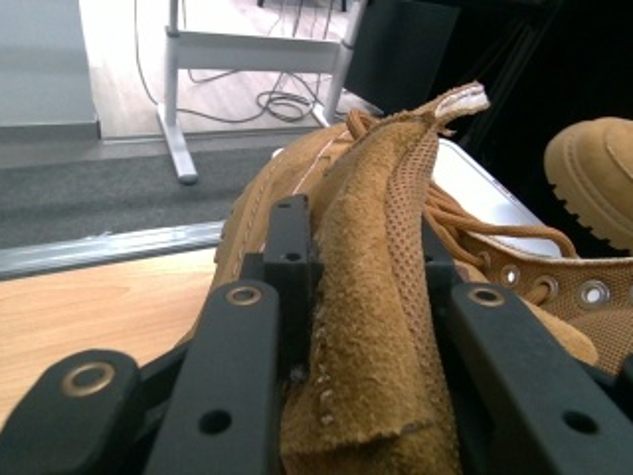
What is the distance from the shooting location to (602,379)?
6.4cm

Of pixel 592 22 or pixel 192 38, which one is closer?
pixel 592 22

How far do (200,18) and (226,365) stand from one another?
7.114ft

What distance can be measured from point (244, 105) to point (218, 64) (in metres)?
0.363

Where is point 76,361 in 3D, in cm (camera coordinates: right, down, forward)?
(-3.5, 1.8, 6.1)

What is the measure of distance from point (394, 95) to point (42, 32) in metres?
1.348

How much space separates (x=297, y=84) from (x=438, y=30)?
0.938 metres

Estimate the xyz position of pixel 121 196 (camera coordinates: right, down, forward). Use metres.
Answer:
(-0.648, -0.135, 1.413)

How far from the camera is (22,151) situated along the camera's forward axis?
1435 mm

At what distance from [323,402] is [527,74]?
5.142ft

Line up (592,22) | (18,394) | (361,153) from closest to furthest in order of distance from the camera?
(361,153) → (18,394) → (592,22)

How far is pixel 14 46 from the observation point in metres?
1.267

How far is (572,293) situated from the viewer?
16.3 cm

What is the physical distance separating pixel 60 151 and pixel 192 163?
0.453 m

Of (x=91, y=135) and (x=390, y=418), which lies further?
(x=91, y=135)

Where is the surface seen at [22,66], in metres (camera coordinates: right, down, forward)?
(-0.915, -0.534, 1.312)

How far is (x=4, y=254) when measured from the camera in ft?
3.768

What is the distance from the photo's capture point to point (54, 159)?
1453mm

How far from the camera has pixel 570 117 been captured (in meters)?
1.370

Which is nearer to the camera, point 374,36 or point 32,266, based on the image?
point 32,266

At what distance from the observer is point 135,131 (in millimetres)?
1669

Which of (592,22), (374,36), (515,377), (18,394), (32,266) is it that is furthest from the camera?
(374,36)

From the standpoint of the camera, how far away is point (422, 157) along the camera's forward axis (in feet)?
0.336
